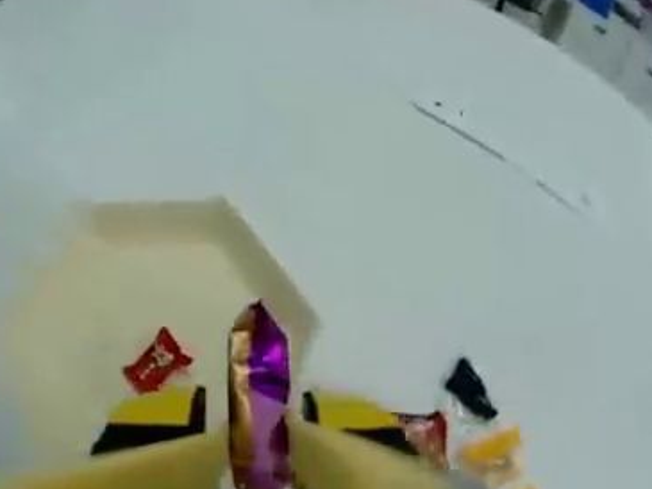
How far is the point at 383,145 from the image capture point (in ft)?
1.227

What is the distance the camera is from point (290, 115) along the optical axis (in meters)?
0.374

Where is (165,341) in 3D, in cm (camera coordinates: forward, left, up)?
(21.5, 9.9, -6.3)

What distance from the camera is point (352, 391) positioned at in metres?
0.243

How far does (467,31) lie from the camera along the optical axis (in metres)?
0.602

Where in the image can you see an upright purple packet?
(263, 400)

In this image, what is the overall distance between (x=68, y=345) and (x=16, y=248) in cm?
11.0

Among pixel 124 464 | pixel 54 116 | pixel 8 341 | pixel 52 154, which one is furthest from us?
pixel 54 116

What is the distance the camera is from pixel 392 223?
1.059ft

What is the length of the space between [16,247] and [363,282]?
0.962 feet

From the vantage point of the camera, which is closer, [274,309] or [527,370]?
[274,309]

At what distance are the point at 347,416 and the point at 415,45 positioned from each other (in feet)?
1.863

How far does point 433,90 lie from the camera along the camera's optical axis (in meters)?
0.453

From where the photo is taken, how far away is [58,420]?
184 mm

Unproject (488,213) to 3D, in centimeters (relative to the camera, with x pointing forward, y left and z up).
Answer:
(35.3, -16.5, 2.9)

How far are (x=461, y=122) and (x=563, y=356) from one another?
288 mm

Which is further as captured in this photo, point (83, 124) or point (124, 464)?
point (83, 124)

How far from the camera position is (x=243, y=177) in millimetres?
320

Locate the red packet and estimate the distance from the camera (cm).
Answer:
[159, 359], 20.9 cm
